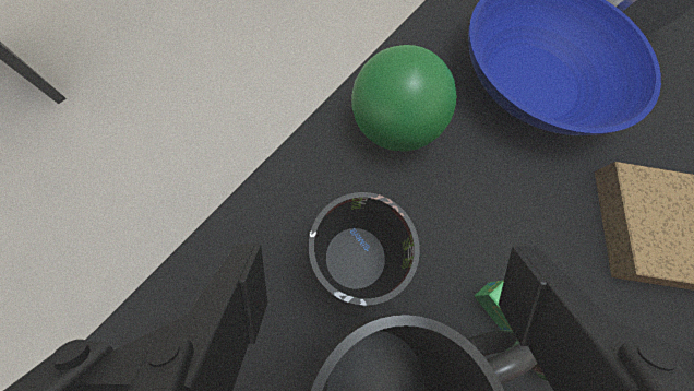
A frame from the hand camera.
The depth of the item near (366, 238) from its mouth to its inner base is 44 mm.
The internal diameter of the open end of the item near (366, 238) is 49 mm.
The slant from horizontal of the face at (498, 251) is 0°.
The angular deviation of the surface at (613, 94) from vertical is 43°.
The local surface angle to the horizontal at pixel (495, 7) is 58°.
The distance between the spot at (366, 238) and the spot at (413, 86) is 95 mm.
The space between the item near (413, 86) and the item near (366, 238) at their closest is 41 mm.
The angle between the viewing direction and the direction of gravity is 19°.
